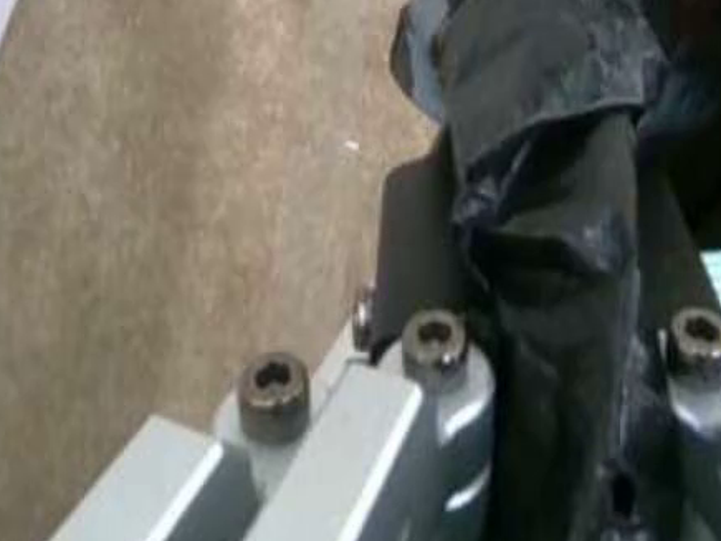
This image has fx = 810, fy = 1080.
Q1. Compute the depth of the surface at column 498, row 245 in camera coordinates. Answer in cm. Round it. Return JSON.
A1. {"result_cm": 10}

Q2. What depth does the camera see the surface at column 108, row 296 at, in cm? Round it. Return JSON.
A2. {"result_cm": 49}

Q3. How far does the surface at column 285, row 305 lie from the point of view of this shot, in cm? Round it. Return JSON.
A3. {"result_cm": 51}

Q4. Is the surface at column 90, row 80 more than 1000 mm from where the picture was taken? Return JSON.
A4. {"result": false}

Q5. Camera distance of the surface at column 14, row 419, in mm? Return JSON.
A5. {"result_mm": 449}

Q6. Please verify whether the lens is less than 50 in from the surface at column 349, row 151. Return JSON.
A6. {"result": true}

